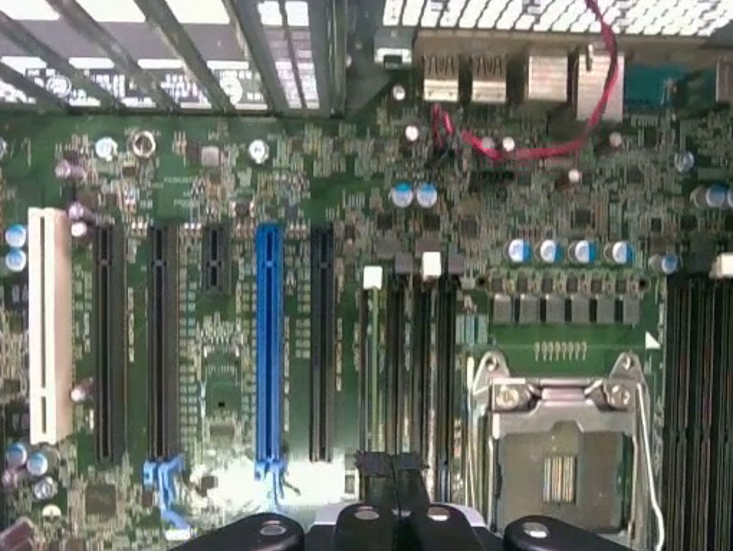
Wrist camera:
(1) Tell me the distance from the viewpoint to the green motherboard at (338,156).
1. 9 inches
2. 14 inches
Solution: 1
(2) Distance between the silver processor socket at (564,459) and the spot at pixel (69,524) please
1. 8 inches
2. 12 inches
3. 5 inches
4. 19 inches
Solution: 1
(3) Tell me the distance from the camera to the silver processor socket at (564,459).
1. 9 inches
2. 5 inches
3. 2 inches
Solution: 1
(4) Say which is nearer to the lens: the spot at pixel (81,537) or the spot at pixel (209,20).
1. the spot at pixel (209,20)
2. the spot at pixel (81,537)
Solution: 1
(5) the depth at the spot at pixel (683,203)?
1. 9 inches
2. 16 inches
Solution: 1
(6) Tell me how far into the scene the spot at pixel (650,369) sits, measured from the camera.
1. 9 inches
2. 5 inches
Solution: 1
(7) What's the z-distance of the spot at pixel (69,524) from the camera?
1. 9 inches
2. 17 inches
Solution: 1
